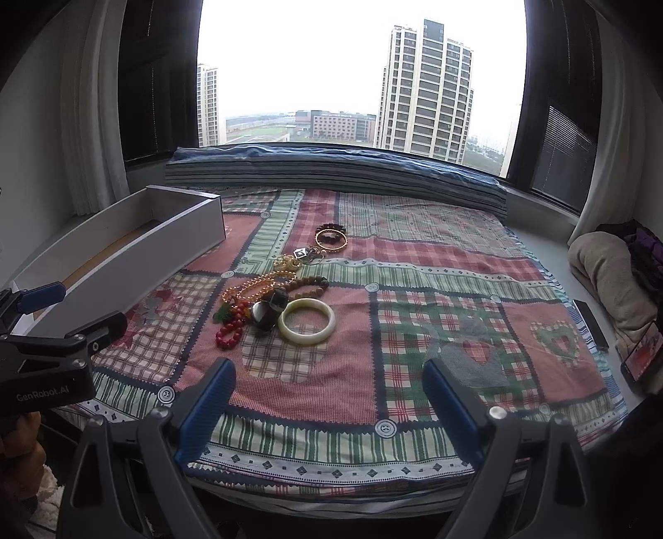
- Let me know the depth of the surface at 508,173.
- 76.9 cm
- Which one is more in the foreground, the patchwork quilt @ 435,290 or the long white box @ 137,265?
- the long white box
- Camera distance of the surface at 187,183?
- 73.7 cm
